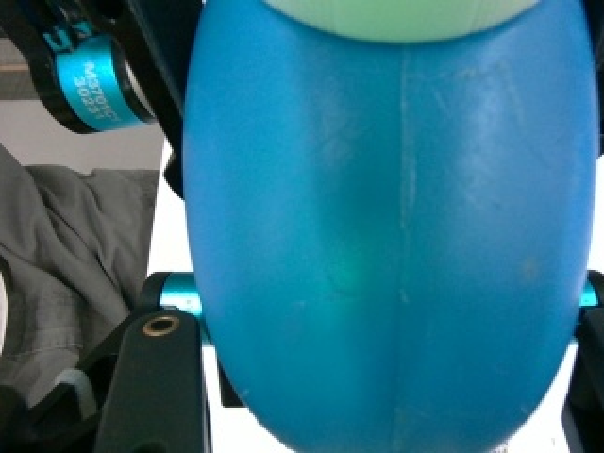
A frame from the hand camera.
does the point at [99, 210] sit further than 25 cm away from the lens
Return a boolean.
True
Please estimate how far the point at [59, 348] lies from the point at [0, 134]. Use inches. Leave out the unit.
49.6
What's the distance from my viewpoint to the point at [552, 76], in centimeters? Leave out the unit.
4.9
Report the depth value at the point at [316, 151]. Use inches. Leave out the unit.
2.0
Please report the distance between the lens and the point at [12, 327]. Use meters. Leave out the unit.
0.328
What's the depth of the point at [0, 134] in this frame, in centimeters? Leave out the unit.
128.9
